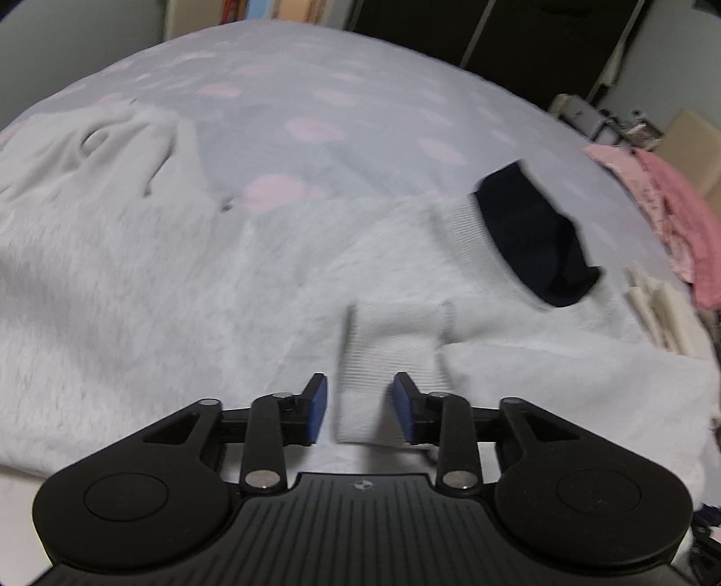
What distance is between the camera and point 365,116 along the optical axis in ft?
1.35

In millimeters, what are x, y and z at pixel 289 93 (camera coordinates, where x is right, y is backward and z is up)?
(-106, -403, 290)

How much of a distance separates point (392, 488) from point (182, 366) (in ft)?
0.44

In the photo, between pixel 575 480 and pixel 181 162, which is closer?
pixel 575 480

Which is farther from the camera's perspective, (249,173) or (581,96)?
(581,96)

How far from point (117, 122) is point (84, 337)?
206 millimetres

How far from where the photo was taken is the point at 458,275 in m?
0.23

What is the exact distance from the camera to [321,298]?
209mm

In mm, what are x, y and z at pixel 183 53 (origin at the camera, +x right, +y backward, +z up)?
(-361, -464, 490)

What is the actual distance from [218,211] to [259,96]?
27.1 centimetres

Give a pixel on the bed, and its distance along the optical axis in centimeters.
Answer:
(361, 104), 43.8 centimeters

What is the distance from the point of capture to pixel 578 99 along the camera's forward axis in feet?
4.24

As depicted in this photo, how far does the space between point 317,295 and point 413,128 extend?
13.49 inches

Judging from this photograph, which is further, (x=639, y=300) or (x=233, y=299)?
(x=639, y=300)

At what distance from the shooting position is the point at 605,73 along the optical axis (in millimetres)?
1277

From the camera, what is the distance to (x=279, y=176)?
27.6 cm

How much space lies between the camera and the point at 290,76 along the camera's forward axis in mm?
452

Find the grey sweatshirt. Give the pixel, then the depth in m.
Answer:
(149,289), 0.158 m

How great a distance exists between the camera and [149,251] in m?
0.17
